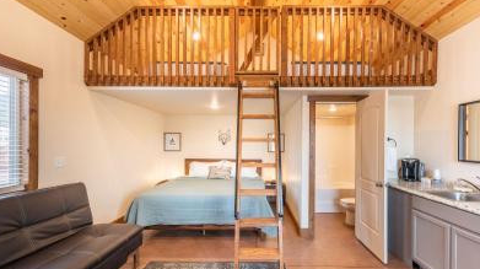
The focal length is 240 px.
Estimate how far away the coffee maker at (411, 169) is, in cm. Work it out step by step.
Endpoints: (399, 169), (424, 169)
True span: about 34.3 cm
Apparent span = 424 - 399 = 25 px
Distance = focal length * true span / apparent span = 240 * 34.3 / 25 = 329.3 cm
